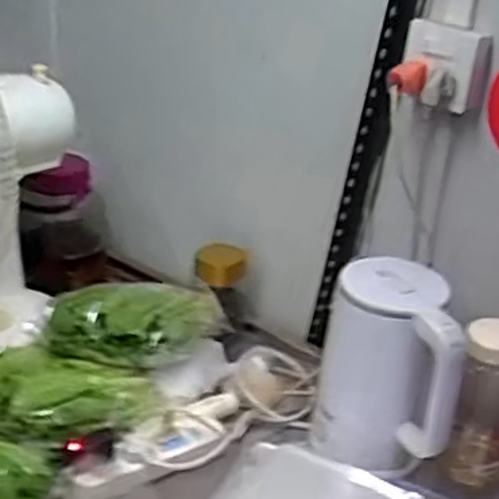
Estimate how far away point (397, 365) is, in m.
0.89
